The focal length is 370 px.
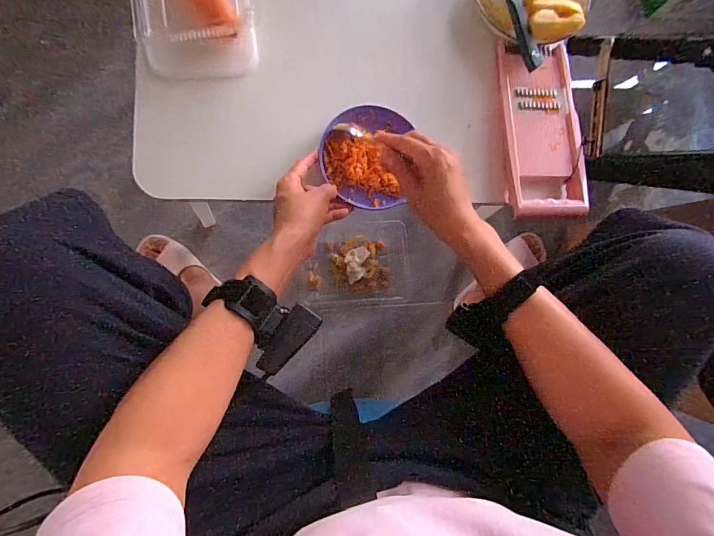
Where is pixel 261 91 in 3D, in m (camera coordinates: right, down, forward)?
(-0.129, -0.239, 0.501)

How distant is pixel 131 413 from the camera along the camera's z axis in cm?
25.1

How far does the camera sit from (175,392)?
0.27m

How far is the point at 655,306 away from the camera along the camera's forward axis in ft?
1.91

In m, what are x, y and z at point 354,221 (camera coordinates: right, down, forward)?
(-0.005, -0.096, 0.764)

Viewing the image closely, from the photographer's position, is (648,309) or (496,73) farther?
(648,309)

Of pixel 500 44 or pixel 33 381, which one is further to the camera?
pixel 500 44

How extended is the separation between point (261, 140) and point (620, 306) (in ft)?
2.11

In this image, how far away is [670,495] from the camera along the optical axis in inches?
9.11

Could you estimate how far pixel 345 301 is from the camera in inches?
29.65

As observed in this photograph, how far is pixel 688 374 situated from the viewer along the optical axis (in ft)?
1.79

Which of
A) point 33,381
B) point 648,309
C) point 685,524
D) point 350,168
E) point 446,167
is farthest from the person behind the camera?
point 648,309

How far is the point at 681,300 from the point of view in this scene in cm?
54.8

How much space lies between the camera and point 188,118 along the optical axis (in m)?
0.47

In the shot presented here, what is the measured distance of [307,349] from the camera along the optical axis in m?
0.73

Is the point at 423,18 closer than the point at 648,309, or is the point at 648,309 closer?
the point at 423,18

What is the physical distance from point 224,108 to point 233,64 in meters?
0.06

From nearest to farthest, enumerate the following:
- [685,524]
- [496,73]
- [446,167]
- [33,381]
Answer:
1. [685,524]
2. [33,381]
3. [446,167]
4. [496,73]

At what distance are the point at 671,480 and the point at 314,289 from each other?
584 millimetres

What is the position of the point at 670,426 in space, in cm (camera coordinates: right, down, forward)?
(23.6, 11.9, 28.0)

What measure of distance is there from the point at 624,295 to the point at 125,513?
726 mm

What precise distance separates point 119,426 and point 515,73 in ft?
1.98

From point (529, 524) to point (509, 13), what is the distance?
0.58 meters
